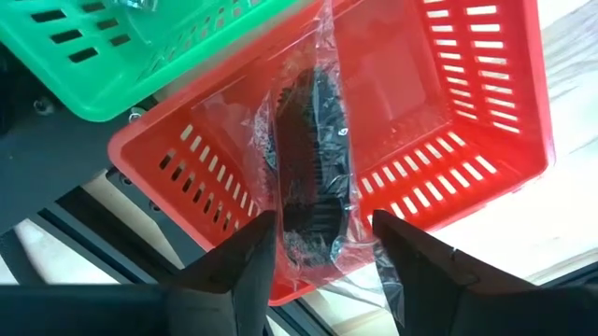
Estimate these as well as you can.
To touch the black comb at pixel (313, 160), the robot must shift its gripper 6 mm left, 28 mm up and 13 mm back.
In the end effector's own frame, reaching the green tray at pixel (113, 64) takes a move of 84 mm left, 54 mm up and 28 mm forward.
Relative to the gripper's fingertips, the red tray at pixel (468, 121) is positioned 80 mm right, 25 mm up and 66 mm forward.
